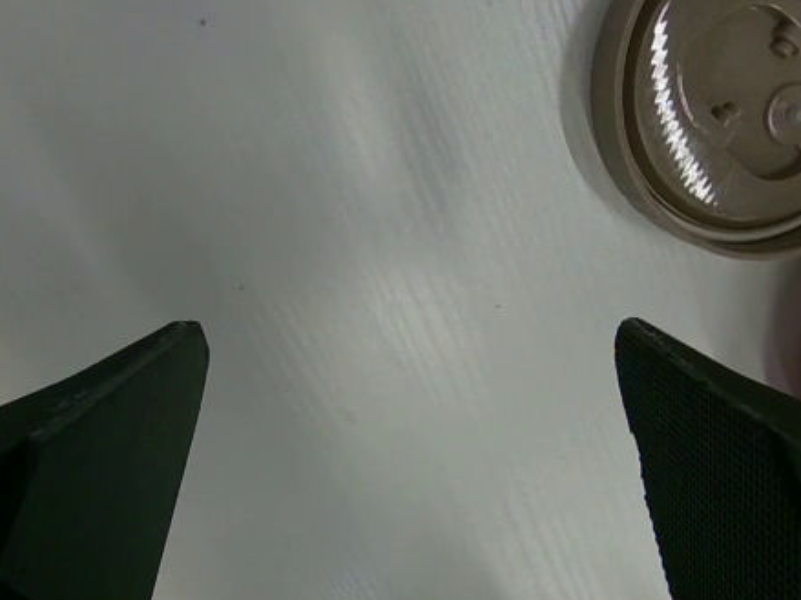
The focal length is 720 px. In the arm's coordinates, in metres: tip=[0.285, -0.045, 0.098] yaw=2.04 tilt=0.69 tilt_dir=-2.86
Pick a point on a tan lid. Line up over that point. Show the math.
Tan lid: at (774, 46)
Spot straight below the gripper: (367, 259)
Offset right in the image ≈ 0.133 m
Offset up in the image ≈ 0.066 m
Image right, in the arm's axes = (cos(yaw), sin(yaw)) = (cos(2.04), sin(2.04)) = (-0.452, 0.892)
Image up, in the arm's axes = (-sin(yaw), cos(yaw)) = (-0.892, -0.452)
Move = offset right × image right + offset up × image up = 0.133 × (-0.452, 0.892) + 0.066 × (-0.892, -0.452) = (-0.119, 0.089) m
Goal = tip + move = (0.285, -0.045) + (-0.119, 0.089) = (0.166, 0.044) m
Length of the move = √((-0.119)² + 0.089²) = 0.149 m
Lined up already (within 0.02 m)? 0.149 ≥ 0.02, so no
